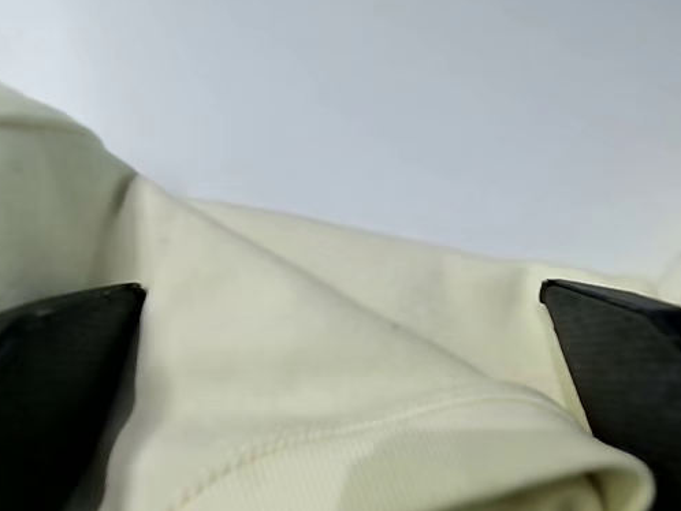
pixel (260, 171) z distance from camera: 5.2 in
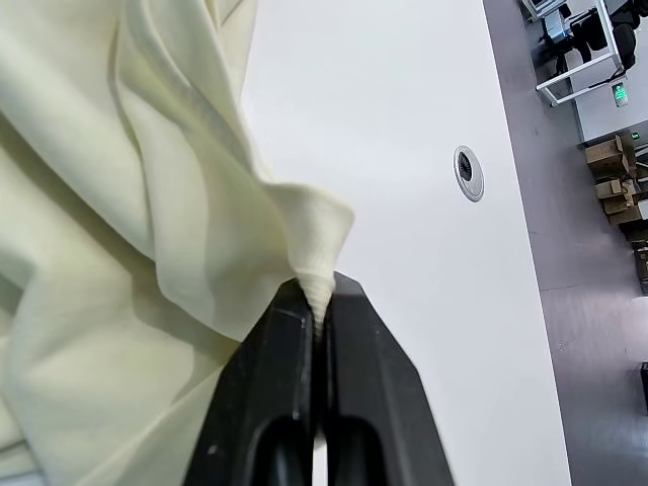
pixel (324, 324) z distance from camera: 2.7 in
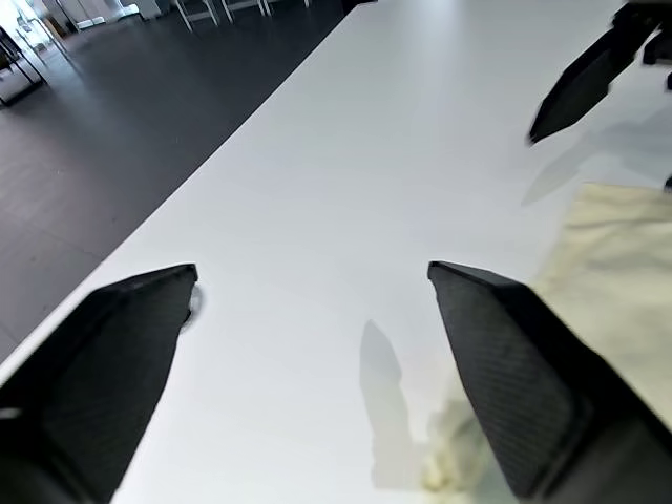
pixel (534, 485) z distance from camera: 2.2 in
